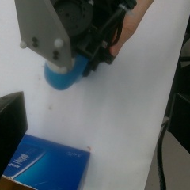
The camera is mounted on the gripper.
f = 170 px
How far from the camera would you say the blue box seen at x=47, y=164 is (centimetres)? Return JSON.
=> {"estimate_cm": 34.1}
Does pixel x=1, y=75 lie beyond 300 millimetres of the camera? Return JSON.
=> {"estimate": true}
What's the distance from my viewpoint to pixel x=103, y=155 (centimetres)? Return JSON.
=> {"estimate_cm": 41.8}
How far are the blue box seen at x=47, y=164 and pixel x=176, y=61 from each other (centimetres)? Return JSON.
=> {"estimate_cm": 33.4}
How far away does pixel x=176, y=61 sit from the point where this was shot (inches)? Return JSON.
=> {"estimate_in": 14.2}
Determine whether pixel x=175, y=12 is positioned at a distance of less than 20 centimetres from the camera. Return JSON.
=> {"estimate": false}
